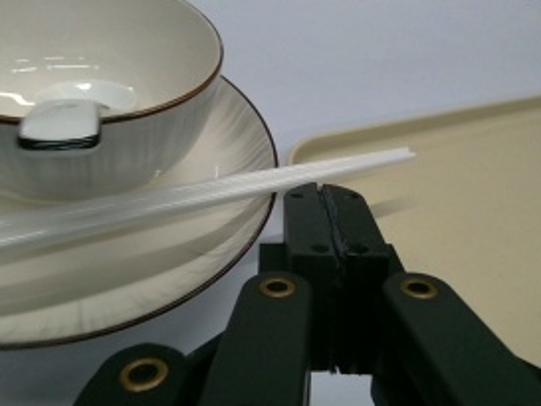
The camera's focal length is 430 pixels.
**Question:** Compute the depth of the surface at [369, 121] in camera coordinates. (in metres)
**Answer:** 0.291

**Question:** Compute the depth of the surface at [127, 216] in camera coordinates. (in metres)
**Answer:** 0.171

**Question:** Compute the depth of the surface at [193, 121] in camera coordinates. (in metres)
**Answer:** 0.160

